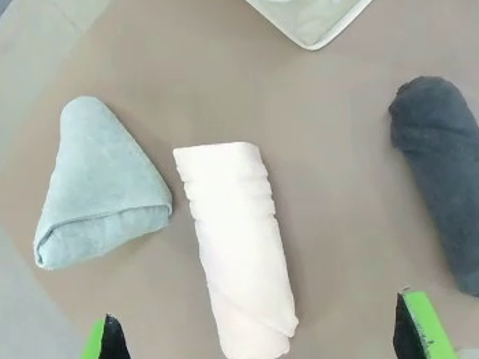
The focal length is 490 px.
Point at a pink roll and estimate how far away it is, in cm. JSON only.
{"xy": [238, 250], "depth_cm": 45.9}
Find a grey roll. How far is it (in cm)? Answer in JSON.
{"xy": [460, 183], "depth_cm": 38.3}
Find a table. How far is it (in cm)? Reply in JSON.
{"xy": [318, 111], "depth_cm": 49.7}
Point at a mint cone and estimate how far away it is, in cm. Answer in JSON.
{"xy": [98, 183], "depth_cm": 46.1}
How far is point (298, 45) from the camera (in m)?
0.503
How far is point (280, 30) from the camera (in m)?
0.508
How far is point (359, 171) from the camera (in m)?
0.482
